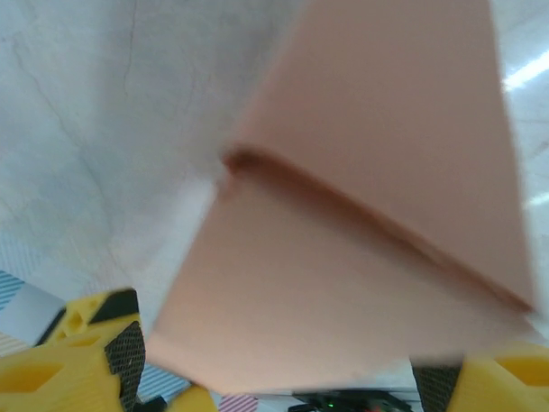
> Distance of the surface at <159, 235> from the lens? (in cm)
28.8 centimeters
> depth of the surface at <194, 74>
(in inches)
6.1 inches
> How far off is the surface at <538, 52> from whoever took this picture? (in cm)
10.9 centimeters
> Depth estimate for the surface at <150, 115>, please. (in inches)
7.2 inches
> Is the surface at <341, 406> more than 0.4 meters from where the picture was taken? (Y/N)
Y
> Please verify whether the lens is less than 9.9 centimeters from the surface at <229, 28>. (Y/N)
N
